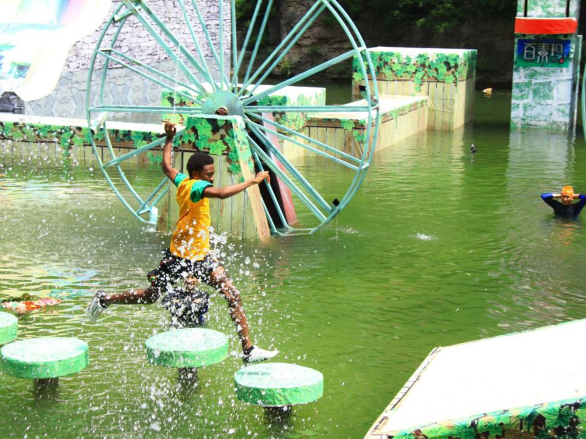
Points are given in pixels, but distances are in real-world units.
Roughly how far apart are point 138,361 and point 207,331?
61 cm

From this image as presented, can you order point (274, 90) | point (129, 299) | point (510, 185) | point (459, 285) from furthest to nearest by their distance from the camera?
point (510, 185) → point (274, 90) → point (459, 285) → point (129, 299)

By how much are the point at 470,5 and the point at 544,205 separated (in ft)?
69.5

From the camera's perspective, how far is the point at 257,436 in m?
5.70

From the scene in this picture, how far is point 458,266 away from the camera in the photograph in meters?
9.52

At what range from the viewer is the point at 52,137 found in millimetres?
14949

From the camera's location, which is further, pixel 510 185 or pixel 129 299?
pixel 510 185

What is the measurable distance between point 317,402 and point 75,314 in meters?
2.60

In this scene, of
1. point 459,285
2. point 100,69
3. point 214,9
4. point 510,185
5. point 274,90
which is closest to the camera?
point 459,285

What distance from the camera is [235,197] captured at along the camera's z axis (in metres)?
10.5

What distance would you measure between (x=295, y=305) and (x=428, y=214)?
156 inches

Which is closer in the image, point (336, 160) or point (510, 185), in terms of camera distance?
point (336, 160)

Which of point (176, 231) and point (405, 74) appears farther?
point (405, 74)

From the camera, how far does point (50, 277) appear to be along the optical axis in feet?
29.2

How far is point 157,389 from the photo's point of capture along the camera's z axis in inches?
250

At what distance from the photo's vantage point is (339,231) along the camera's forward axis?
1089 cm

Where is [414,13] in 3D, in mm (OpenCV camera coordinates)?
(4340, -7342, 33939)

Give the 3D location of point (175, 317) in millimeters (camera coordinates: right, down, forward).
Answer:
(-886, 739, 7198)

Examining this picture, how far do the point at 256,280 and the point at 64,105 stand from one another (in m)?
10.6

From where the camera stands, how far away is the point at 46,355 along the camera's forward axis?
20.2ft

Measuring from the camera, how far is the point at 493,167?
15.3m

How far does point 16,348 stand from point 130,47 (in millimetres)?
14651

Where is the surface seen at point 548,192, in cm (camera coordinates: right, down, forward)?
(355, -38, 1322)
